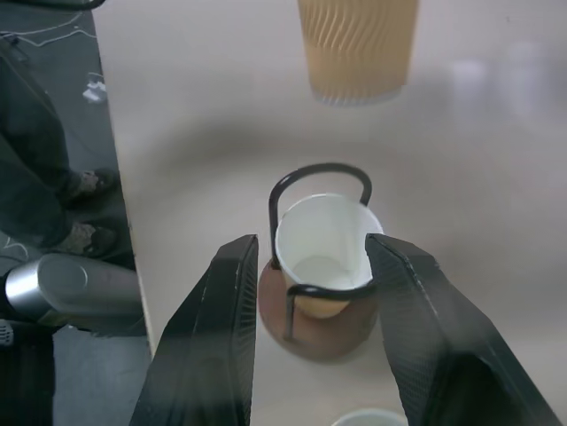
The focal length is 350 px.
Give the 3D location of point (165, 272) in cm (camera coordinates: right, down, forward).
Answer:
(-10.3, 5.5, 31.7)

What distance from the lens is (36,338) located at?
38.1 centimetres

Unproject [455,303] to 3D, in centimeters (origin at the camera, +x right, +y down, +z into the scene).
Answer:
(3.3, 1.7, 6.5)

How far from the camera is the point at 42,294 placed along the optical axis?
0.393 m

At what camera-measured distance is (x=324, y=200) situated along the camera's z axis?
0.240 meters

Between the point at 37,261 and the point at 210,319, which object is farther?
the point at 37,261

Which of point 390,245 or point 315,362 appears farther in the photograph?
point 315,362

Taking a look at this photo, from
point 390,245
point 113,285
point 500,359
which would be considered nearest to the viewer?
point 500,359

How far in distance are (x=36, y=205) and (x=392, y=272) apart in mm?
1106

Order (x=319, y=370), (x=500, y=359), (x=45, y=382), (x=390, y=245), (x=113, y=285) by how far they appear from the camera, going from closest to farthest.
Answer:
1. (x=500, y=359)
2. (x=390, y=245)
3. (x=319, y=370)
4. (x=45, y=382)
5. (x=113, y=285)

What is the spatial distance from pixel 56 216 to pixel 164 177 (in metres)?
0.840

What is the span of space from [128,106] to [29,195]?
684mm

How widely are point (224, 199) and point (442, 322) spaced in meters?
0.308

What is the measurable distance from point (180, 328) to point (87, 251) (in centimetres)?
123.6

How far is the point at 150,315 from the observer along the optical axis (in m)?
0.298

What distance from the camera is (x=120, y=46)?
0.495 m

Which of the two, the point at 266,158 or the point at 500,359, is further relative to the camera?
the point at 266,158

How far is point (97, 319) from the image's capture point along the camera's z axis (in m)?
0.454

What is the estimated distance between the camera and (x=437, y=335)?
61mm

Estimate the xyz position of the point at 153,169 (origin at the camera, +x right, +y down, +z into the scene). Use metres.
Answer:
(-0.137, -0.048, 0.381)

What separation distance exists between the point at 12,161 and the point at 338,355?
962 millimetres

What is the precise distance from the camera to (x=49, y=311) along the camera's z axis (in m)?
0.399

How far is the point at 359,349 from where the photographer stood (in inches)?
10.79
